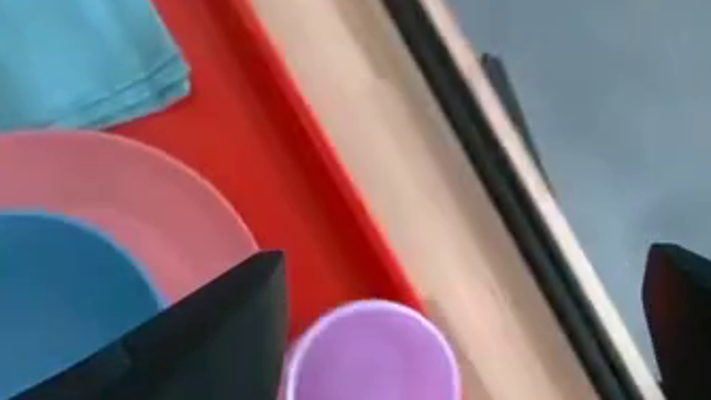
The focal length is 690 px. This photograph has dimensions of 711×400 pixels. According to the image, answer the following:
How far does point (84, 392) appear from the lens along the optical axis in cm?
6.5

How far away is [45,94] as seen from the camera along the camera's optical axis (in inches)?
16.53

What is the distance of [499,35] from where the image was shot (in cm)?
150.1

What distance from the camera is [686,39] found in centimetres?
159.8

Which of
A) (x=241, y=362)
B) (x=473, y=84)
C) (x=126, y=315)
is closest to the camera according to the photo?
(x=241, y=362)

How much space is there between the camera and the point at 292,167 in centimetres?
44.5

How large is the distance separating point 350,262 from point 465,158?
111 millimetres

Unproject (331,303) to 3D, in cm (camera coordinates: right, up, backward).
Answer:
(-1.4, -6.2, -42.9)

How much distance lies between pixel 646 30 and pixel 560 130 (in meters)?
0.368

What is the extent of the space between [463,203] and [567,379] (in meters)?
0.133

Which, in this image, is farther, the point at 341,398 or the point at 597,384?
the point at 597,384

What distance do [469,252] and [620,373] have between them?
12.6cm

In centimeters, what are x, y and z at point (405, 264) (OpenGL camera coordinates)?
(3.3, -4.1, -44.8)

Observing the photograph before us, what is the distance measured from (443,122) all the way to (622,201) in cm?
110.5

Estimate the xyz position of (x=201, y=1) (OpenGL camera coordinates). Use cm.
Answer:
(-10.2, 13.3, -46.2)

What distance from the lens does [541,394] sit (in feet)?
1.459

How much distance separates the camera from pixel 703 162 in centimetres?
152.0

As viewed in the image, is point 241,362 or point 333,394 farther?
point 333,394

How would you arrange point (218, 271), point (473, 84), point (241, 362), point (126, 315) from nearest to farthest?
point (241, 362) < point (126, 315) < point (218, 271) < point (473, 84)

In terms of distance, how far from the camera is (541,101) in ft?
4.850

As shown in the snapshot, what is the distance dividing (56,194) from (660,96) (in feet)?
4.772

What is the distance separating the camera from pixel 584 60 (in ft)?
5.002

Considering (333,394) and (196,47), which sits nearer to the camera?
(333,394)
